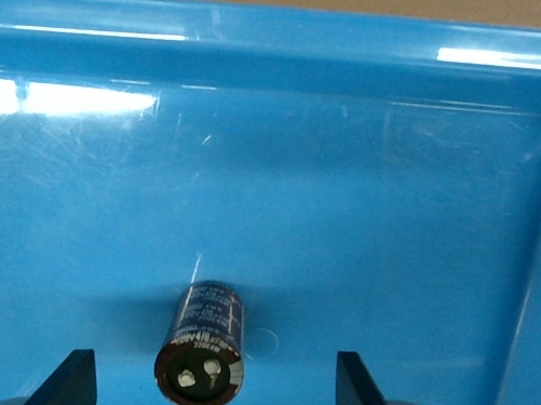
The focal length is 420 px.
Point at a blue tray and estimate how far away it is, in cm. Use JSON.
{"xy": [369, 173], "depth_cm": 17.0}
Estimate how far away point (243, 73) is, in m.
0.151
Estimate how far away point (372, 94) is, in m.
0.161
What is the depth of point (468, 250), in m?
0.178
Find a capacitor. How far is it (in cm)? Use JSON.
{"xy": [199, 364], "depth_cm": 13.9}
